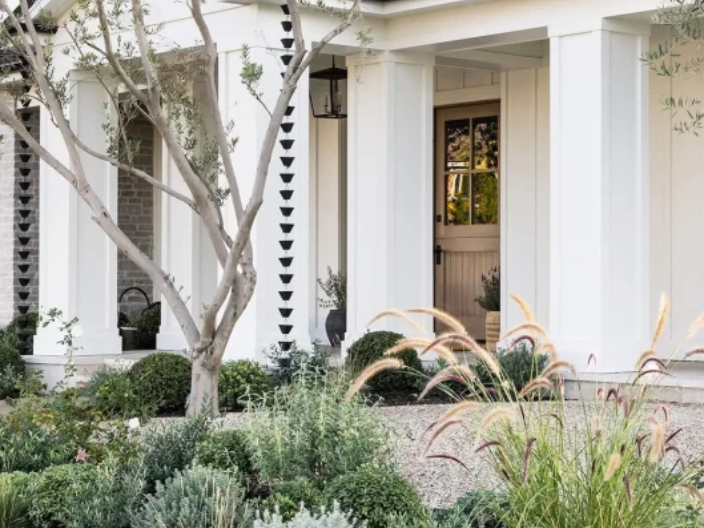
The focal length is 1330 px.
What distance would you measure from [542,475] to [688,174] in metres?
9.08

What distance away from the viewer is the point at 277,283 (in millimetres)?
12710

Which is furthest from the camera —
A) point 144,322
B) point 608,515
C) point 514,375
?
point 144,322

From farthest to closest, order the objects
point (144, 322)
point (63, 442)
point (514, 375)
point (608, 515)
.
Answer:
1. point (144, 322)
2. point (514, 375)
3. point (63, 442)
4. point (608, 515)

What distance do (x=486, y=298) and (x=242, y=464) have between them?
24.1 feet

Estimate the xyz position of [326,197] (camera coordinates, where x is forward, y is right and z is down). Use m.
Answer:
(16.89, -0.32, -0.84)

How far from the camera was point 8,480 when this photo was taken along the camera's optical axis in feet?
24.3

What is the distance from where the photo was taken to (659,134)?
537 inches

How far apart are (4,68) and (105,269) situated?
8.54 ft

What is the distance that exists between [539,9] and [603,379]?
134 inches

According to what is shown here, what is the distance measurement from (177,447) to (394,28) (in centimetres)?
676

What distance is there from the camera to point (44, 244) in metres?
15.3

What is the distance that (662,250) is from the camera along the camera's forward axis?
13527 mm

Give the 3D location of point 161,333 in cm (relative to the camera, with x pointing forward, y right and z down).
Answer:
(1607, -229, 83)

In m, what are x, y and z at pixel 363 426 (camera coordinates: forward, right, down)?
(7.21, 0.06, 0.87)

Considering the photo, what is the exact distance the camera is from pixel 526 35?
492 inches

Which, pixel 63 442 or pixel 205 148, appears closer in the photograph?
pixel 63 442

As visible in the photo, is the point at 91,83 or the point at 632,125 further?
the point at 91,83

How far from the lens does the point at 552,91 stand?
12.1m

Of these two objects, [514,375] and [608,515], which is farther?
[514,375]

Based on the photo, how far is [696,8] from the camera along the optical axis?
493 centimetres

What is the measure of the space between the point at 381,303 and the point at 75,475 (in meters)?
6.04

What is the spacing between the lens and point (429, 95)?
13.6 meters
